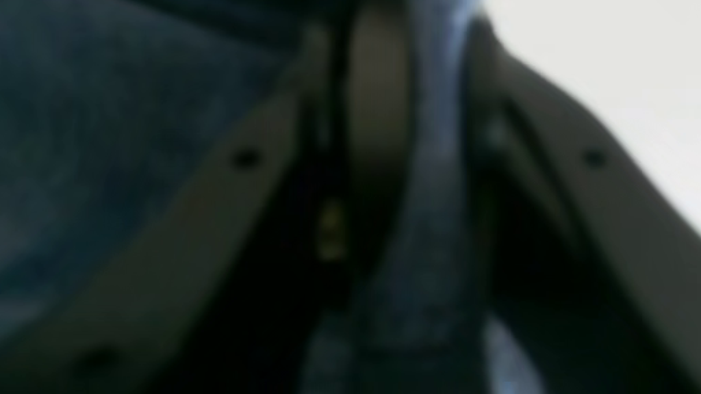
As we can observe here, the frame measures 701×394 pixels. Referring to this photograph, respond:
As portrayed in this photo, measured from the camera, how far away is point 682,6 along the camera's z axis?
18.2cm

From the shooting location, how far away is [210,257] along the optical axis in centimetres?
7.3

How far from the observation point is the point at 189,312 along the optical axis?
0.220 feet

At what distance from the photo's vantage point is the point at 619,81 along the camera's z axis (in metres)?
0.185

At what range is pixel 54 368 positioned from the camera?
62 millimetres

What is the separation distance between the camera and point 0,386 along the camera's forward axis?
0.061 metres

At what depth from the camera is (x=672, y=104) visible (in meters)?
0.184

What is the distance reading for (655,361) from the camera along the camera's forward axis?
0.061 m
